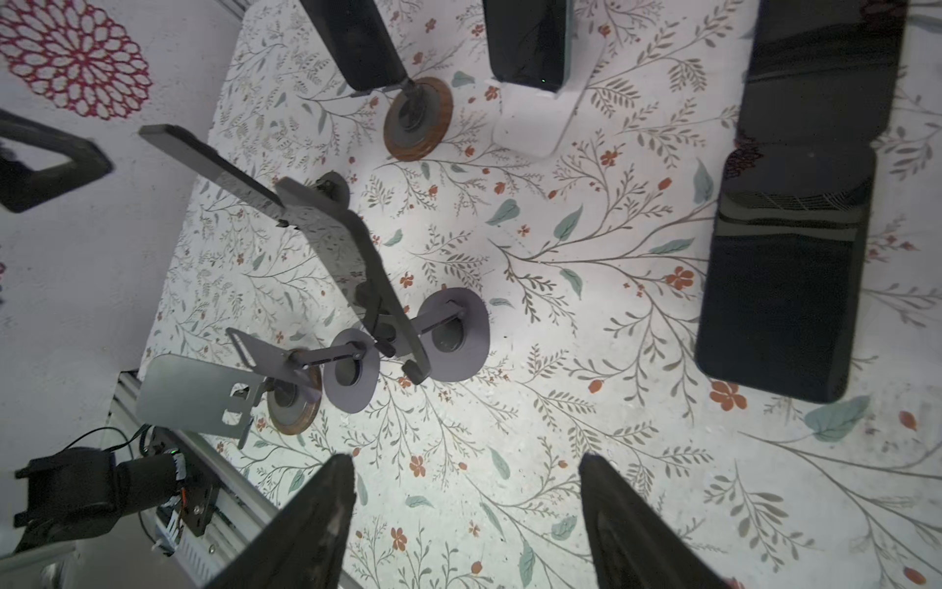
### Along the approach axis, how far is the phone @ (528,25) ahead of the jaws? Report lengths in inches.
Close to 8.8 inches.

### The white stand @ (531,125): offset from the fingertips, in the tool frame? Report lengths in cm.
Shift 6.2 centimetres right, 7.4 centimetres up and 27.0 centimetres forward.

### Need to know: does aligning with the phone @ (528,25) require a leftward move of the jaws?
No.

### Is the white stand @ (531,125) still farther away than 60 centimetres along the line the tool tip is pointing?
No.

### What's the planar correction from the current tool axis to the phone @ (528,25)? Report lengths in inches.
To center the phone @ (528,25) on the tool axis, the gripper moves 1.8 inches right and 5.4 inches up.

